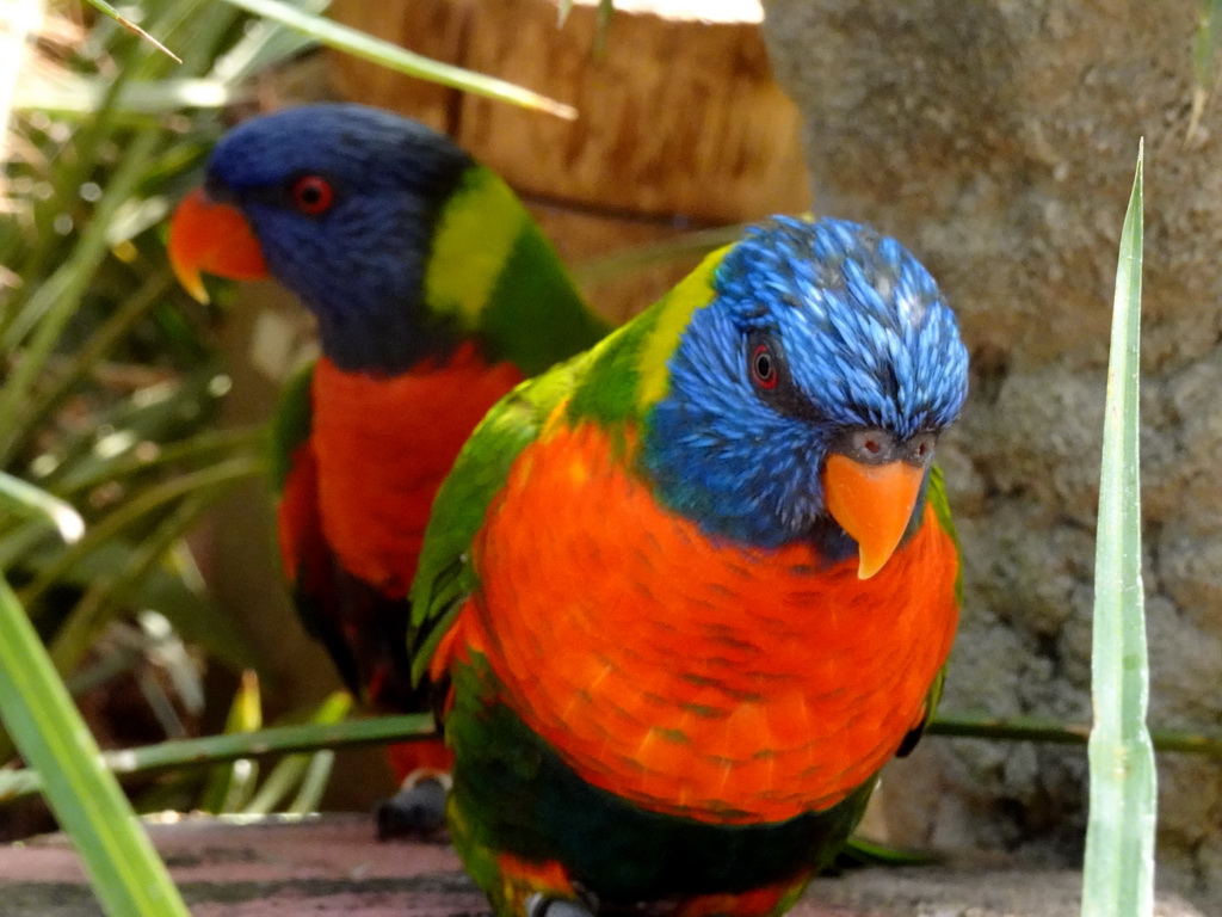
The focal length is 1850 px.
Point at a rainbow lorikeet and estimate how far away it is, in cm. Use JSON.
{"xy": [386, 344], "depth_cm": 40.3}
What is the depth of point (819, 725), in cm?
28.2
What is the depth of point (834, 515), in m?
0.262
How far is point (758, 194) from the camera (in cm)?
48.8
